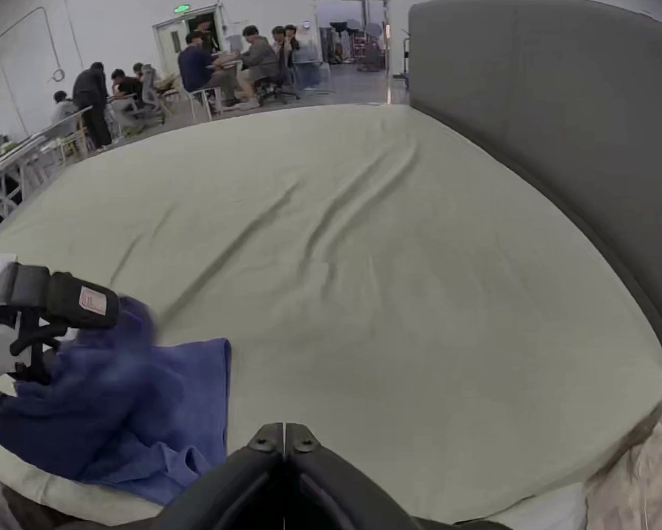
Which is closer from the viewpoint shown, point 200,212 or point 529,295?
point 529,295

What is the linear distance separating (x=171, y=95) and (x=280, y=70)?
2.589 meters

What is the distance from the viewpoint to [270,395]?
0.871 feet

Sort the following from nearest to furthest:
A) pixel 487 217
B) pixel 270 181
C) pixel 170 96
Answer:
pixel 487 217
pixel 270 181
pixel 170 96

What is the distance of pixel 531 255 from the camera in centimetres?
43.2

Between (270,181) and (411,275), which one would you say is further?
(270,181)

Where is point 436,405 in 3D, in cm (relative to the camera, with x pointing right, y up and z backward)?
(11.0, -13.5, -25.9)

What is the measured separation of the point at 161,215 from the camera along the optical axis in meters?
0.544

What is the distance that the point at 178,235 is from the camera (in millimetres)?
480

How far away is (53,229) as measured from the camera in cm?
57.2

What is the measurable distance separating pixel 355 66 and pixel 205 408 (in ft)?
25.186

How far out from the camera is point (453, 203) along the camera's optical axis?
546 mm

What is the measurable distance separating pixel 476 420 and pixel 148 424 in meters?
0.327

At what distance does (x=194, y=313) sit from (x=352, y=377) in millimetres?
215

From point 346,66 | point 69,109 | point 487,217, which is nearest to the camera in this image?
point 487,217

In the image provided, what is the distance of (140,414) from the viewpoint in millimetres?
219

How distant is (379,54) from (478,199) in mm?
7312

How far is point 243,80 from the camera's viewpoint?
11.356ft

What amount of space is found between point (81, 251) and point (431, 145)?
951 millimetres

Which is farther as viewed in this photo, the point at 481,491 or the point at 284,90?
the point at 284,90

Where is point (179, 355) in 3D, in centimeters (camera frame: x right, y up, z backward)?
(-16.7, -9.9, -28.3)

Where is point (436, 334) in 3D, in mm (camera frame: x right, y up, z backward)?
(125, -77, -323)

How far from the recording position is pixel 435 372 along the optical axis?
28.6 centimetres
